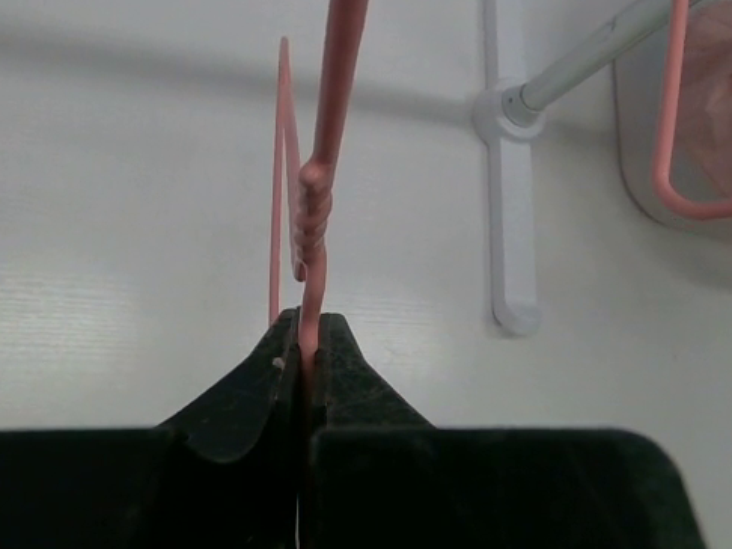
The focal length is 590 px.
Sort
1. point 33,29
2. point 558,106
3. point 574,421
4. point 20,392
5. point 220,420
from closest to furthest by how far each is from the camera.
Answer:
1. point 220,420
2. point 20,392
3. point 33,29
4. point 574,421
5. point 558,106

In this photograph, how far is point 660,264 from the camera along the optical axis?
0.555 meters

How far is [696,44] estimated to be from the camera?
43.7 centimetres

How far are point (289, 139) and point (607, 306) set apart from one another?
30.8 centimetres

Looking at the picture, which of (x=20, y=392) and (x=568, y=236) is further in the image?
(x=568, y=236)

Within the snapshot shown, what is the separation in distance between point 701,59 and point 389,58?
231 mm

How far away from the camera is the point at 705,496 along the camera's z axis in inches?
20.57

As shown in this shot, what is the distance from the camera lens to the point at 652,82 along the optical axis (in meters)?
0.583

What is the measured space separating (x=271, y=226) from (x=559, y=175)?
26.9cm

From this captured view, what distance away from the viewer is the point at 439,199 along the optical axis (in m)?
0.476

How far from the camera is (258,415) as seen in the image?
0.082 meters

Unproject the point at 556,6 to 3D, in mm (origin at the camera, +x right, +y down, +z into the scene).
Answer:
(184, -259, 569)

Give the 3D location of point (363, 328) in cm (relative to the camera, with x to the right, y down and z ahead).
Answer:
(-0.2, 3.9, 43.0)

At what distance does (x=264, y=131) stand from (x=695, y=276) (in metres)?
0.424

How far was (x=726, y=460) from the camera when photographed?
540 millimetres

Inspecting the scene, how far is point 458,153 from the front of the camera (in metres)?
0.492

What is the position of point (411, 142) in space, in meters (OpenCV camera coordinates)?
(0.037, -0.107, 0.476)

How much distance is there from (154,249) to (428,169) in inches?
8.77

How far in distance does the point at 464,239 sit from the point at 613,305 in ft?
0.508

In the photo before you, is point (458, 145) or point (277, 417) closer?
point (277, 417)

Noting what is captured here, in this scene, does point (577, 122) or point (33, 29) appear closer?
point (33, 29)

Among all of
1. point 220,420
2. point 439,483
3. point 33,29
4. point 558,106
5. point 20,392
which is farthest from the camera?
point 558,106

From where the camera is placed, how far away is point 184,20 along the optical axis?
0.421 meters
